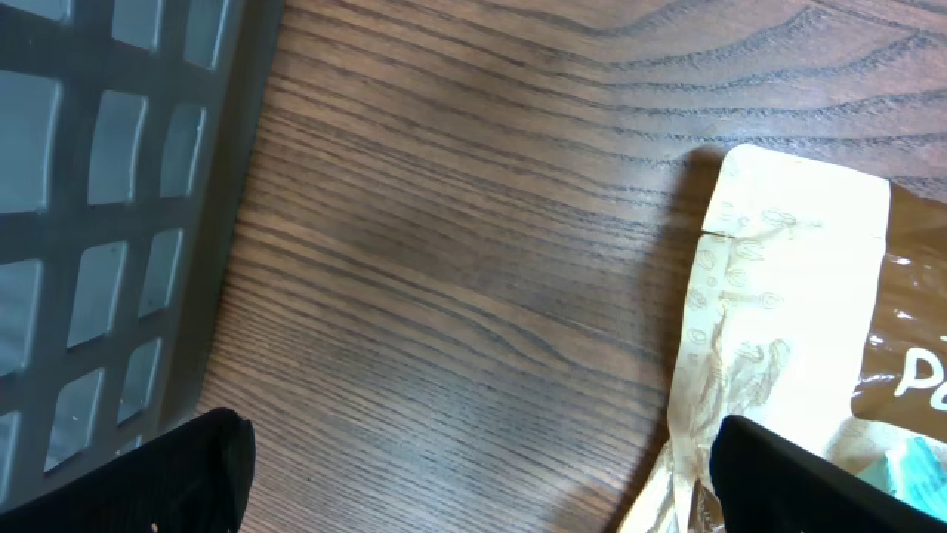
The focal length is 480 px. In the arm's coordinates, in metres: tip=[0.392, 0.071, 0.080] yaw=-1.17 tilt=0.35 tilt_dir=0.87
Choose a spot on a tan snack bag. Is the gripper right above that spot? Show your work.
Tan snack bag: at (814, 350)
Spot straight below the gripper: (511, 326)
Error right in the image ≈ 0.082 m
Error up in the image ≈ 0.009 m (measured in the arm's xy plane; from this camera angle, the point appears below the landing spot)
Image right, in the arm's axes = (cos(yaw), sin(yaw)) = (cos(-1.17), sin(-1.17)) = (0.390, -0.921)
Image up, in the arm's axes = (-sin(yaw), cos(yaw)) = (0.921, 0.390)
Move = error right × image right + error up × image up = 0.082 × (0.390, -0.921) + 0.009 × (0.921, 0.390) = (0.040, -0.072) m
Goal = tip + move = (0.392, 0.071) + (0.040, -0.072) = (0.432, -0.001) m
Distance to move = √(0.040² + (-0.072)²) = 0.082 m
Lined up (within 0.02 m)? 0.082 ≥ 0.02, so no
